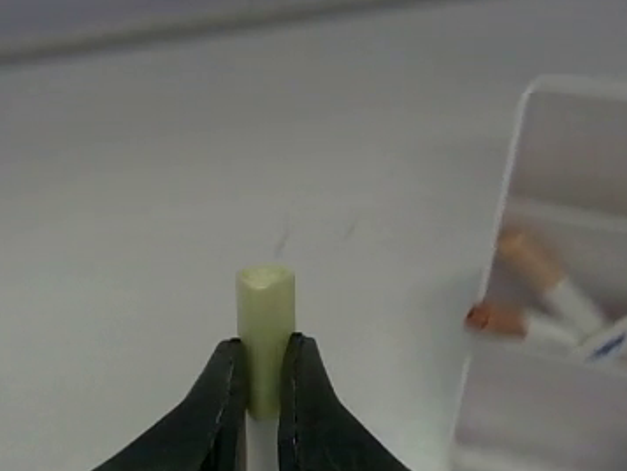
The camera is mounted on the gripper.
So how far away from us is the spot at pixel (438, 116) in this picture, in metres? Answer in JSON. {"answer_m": 0.456}
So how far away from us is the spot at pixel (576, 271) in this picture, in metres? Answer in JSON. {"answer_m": 0.298}
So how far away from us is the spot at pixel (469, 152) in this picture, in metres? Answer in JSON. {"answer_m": 0.438}
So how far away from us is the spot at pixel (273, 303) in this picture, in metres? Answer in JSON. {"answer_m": 0.143}
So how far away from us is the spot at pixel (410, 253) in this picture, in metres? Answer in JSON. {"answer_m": 0.409}
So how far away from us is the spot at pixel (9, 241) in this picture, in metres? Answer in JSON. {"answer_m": 0.467}
